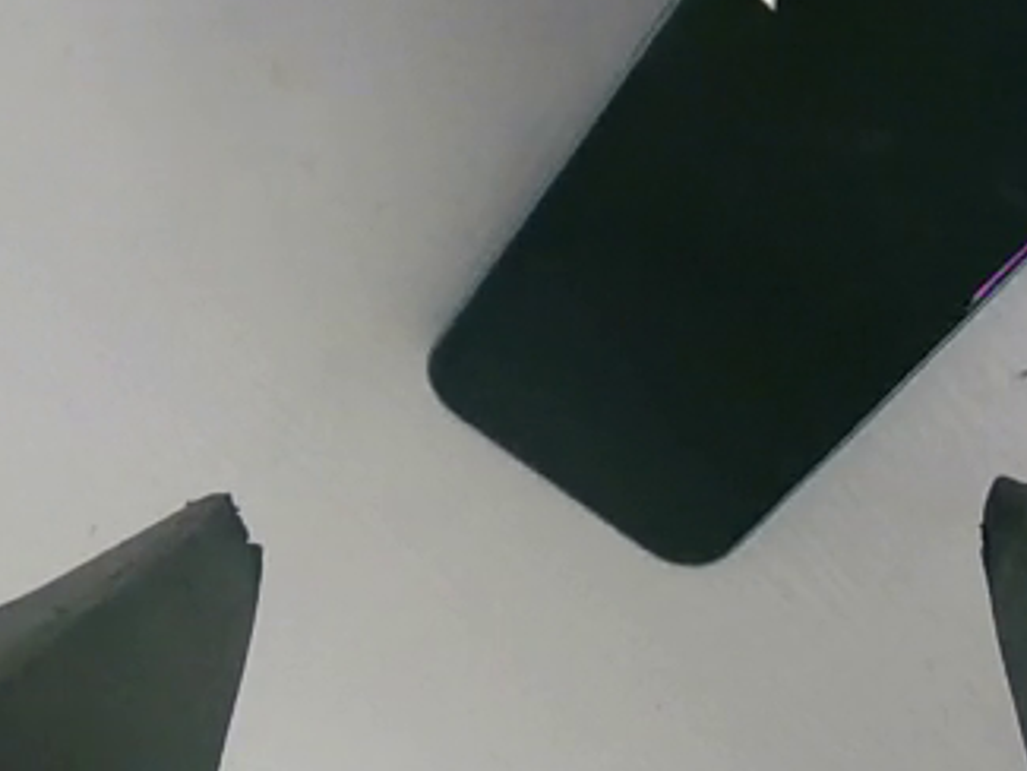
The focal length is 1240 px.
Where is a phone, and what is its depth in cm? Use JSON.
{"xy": [952, 7], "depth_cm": 18.7}
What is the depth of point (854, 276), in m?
0.210
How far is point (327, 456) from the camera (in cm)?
25.8
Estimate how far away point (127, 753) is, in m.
0.112
